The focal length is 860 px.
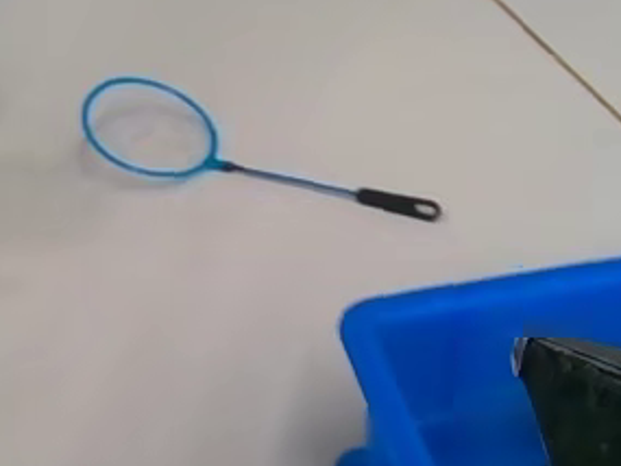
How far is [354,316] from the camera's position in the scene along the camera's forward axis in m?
0.253

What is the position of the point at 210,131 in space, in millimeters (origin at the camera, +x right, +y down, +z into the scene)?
(-55, -55, 469)

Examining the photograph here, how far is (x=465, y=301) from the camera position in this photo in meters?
0.258

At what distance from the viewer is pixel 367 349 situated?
0.242m

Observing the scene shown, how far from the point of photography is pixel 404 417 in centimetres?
22.5

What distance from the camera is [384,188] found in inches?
17.31

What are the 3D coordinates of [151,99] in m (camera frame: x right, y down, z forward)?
(-0.094, -0.078, 0.500)

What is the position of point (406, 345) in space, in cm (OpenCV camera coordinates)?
(2.8, 3.4, 26.1)

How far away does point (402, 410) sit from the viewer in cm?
22.6

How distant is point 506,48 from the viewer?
547mm

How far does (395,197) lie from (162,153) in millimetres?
127

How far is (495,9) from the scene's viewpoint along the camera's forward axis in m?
0.589

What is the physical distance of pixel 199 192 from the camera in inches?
17.16
